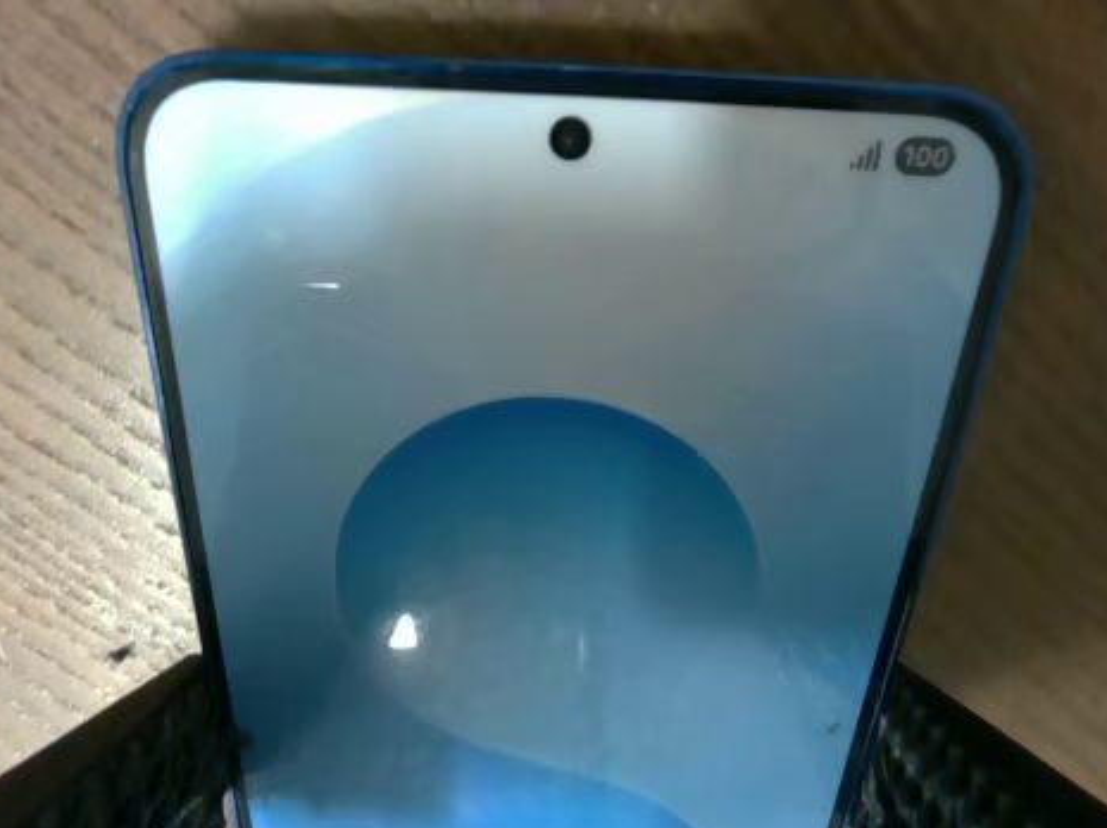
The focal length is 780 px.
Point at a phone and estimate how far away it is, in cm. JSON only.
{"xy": [570, 308], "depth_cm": 7.3}
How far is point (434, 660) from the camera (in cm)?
9.0
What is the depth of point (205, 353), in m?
0.076
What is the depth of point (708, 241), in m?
0.070
